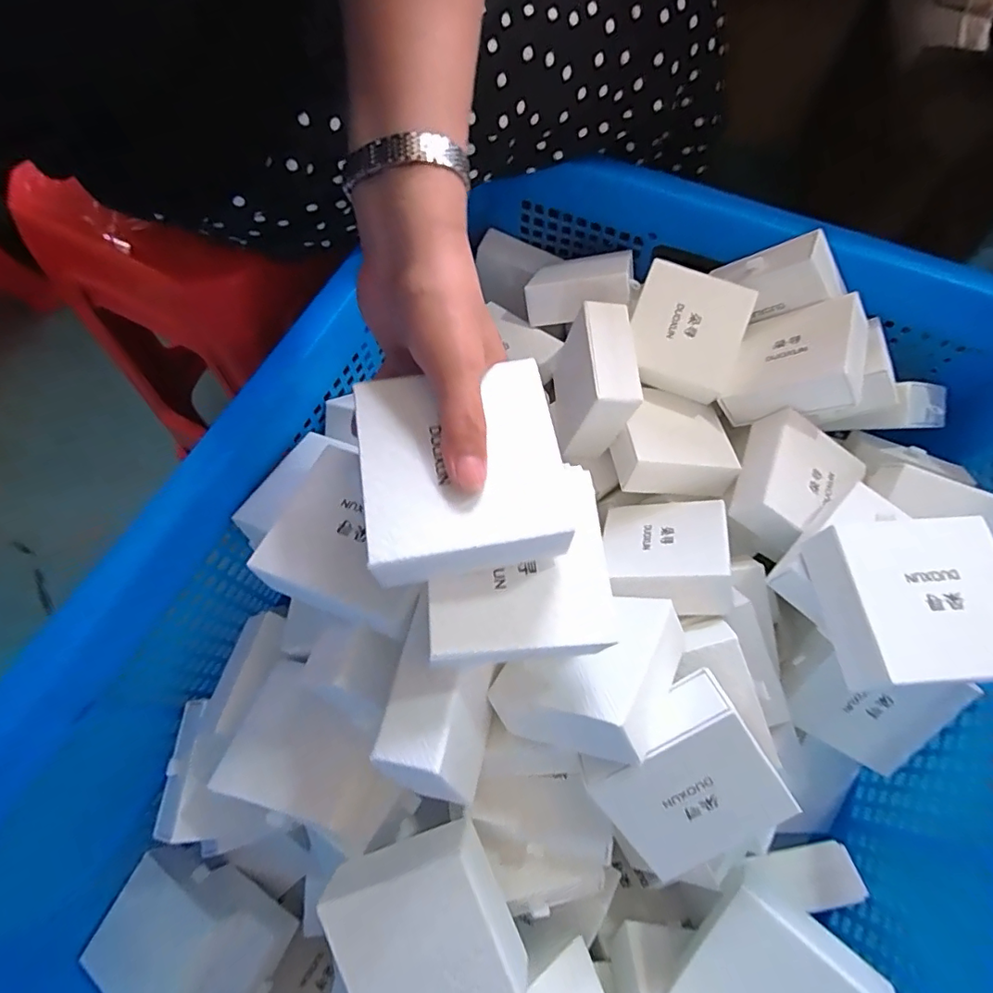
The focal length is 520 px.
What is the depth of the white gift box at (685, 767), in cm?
30.4
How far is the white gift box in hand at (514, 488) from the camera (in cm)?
24.6
